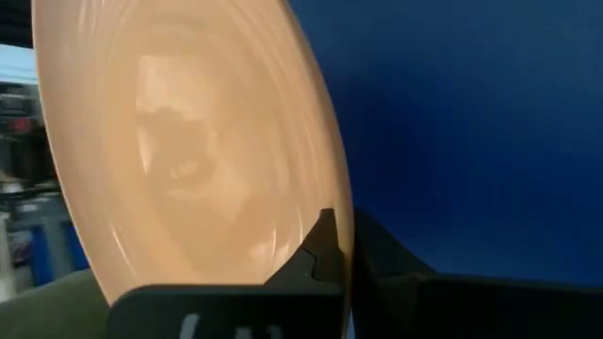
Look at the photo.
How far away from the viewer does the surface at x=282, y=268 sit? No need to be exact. 65 millimetres
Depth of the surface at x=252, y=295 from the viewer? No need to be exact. 34 millimetres
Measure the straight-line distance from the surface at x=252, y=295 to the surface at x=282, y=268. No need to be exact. 31 millimetres
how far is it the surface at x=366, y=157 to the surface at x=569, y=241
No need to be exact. 114 millimetres
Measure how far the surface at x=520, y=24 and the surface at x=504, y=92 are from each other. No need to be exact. 32 millimetres
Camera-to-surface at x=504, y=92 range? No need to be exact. 150 millimetres
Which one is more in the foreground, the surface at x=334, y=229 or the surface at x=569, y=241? the surface at x=334, y=229
